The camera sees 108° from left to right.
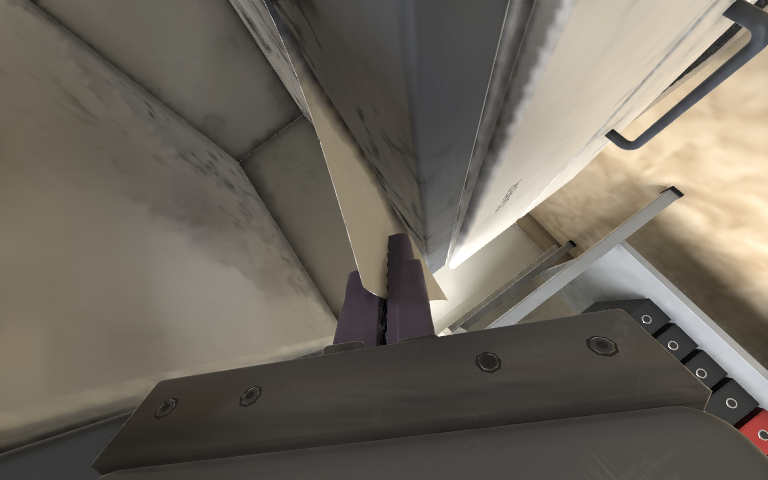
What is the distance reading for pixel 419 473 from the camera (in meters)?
0.041

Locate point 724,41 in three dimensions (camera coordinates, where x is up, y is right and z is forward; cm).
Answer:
(29.9, 51.2, 42.6)

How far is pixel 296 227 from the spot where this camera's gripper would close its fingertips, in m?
0.437

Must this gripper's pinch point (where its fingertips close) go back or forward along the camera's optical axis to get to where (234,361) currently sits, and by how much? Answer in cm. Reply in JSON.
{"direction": "forward", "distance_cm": 6.6}

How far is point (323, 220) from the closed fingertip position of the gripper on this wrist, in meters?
0.414

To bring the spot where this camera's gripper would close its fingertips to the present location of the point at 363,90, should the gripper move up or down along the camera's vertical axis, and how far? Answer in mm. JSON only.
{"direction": "up", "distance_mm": 76}

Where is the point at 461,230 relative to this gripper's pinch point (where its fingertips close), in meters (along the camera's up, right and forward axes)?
(0.017, 0.081, 0.155)

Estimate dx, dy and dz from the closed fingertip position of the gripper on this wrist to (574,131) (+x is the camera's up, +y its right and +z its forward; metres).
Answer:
(0.086, 0.136, 0.055)

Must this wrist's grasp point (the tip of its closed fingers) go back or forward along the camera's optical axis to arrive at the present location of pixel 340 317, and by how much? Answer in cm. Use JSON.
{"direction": "back", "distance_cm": 5.5}

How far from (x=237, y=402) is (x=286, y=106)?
0.629 meters

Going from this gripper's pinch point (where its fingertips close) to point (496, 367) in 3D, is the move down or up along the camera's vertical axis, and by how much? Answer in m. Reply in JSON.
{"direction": "down", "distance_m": 0.018}

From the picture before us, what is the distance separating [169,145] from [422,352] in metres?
0.449

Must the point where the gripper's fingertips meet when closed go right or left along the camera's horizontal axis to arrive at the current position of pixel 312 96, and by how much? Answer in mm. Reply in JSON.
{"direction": "left", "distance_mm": 27}

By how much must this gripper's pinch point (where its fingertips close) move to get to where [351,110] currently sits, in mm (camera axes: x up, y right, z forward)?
(90, -24, 29)

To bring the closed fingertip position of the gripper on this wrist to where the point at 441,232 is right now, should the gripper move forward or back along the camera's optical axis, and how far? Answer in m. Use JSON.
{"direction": "forward", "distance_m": 0.134}

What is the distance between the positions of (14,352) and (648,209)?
110.0 centimetres

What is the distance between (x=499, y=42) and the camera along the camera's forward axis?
0.098 meters

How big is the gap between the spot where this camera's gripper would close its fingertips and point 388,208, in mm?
91

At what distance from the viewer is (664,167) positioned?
0.766 metres

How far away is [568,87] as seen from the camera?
0.410ft
